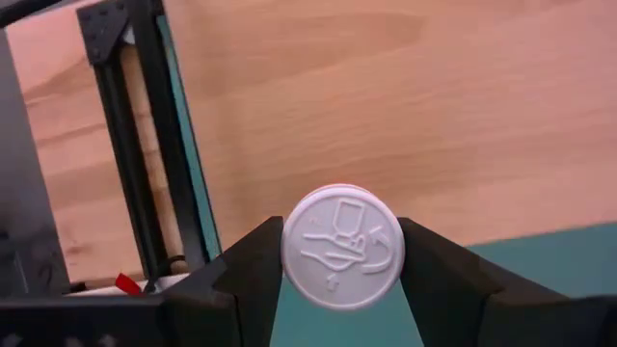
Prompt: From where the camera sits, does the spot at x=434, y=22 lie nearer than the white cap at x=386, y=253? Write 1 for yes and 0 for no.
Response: 0

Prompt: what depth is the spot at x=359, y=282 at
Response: 9.1 centimetres

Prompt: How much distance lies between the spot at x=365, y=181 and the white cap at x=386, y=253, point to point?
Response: 11.1 centimetres

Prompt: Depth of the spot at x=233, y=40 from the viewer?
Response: 20.4 centimetres

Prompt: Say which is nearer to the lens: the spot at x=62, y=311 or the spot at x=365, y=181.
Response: The spot at x=62, y=311

